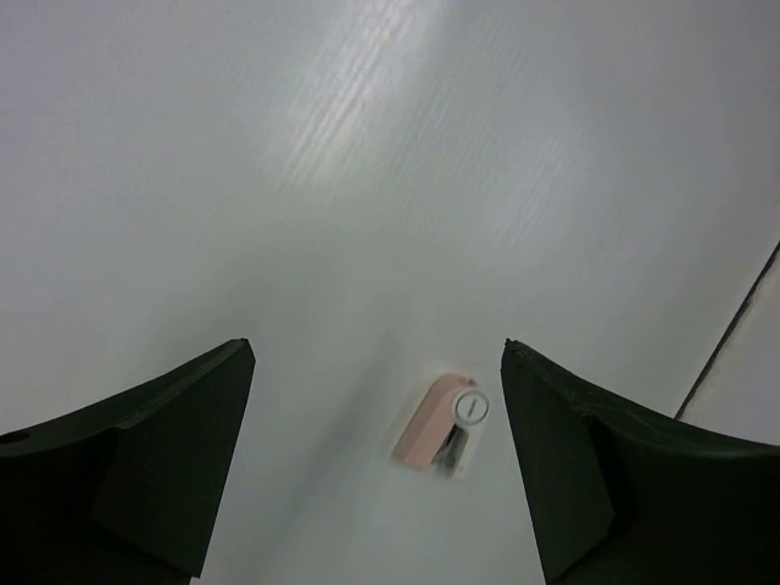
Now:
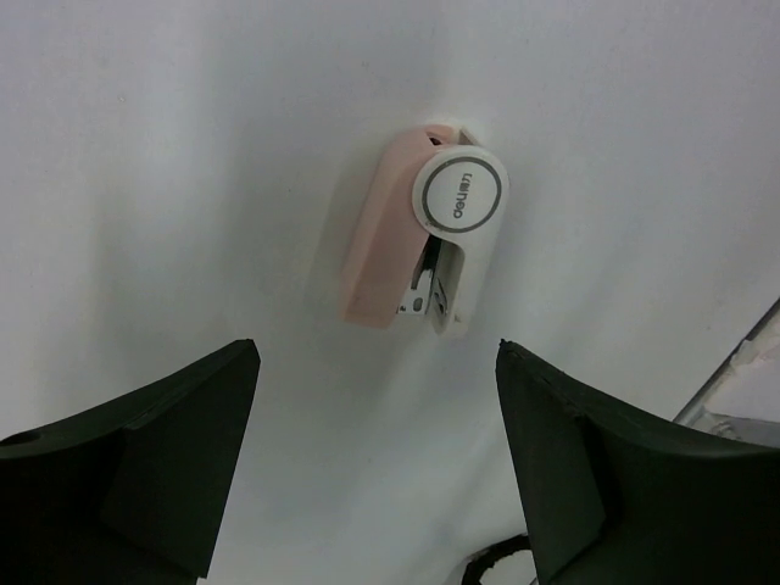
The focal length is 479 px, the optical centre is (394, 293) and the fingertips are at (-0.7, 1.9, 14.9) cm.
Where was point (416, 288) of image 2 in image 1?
[441, 452]
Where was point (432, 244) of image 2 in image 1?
[453, 430]
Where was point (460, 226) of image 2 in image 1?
[469, 421]
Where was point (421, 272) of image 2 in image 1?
[445, 444]
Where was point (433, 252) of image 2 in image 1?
[452, 434]
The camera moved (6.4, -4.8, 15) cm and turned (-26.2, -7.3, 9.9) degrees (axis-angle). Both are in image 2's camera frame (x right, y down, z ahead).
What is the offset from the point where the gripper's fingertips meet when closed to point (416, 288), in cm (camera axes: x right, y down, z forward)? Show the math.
Same point in image 1: (441, 452)
Lens distortion: small
With the camera's turn undone = (441, 452) rotated by (26.2, 7.3, -9.9) degrees = (509, 213)
Parallax in x = 509 − 416 = 93 px
Pixels from centre = 509 − 394 = 115 px
Depth = (focal length × move right − pixels from centre × move ahead) / parallax = (479 × 6.4 − 115 × 15) / 93 = (3065.6 − 1725) / 93 = 1340.6 / 93 = 14.4 cm
Right of the camera = (x − centre x) × depth / focal length = (416 − 394) × 14.4 / 479 = 0.7 cm
Down from the camera = (y − centre y) × depth / focal length = (288 − 293) × 14.4 / 479 = -0.2 cm
From the fingertips = (right, down, depth) − fingertips = (0.7, -0.2, 14.4) − (-0.7, 1.9, 14.9) = (1.4, -2.1, -0.5) cm
Between the fingers? maybe
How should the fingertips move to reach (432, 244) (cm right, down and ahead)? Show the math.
Same point in image 1: (453, 430)
Lens distortion: small
With the camera's turn undone = (453, 430) rotated by (26.2, 7.3, -9.9) degrees = (519, 190)
Parallax in x = 519 − 432 = 87 px
Pixels from centre = 519 − 394 = 125 px
Depth = (focal length × move right − pixels from centre × move ahead) / parallax = (479 × 6.4 − 125 × 15) / 87 = (3065.6 − 1875) / 87 = 1190.6 / 87 = 13.7 cm
Right of the camera = (x − centre x) × depth / focal length = (432 − 394) × 13.7 / 479 = 1.1 cm
Down from the camera = (y − centre y) × depth / focal length = (244 − 293) × 13.7 / 479 = -1.4 cm
From the fingertips = (right, down, depth) − fingertips = (1.1, -1.4, 13.7) − (-0.7, 1.9, 14.9) = (1.8, -3.3, -1.2) cm
Between the fingers? no
